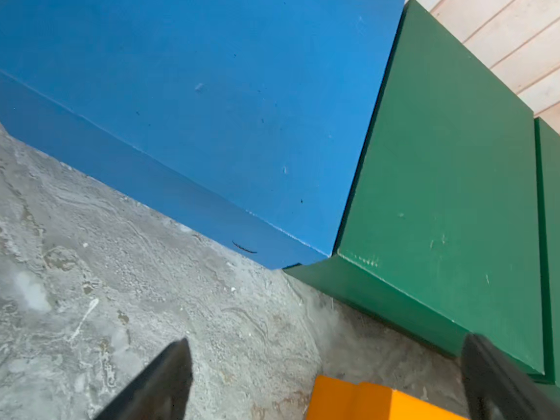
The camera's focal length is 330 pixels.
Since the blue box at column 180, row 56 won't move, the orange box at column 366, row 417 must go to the left in the image to meet it.
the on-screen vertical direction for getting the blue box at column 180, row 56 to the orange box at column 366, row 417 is down
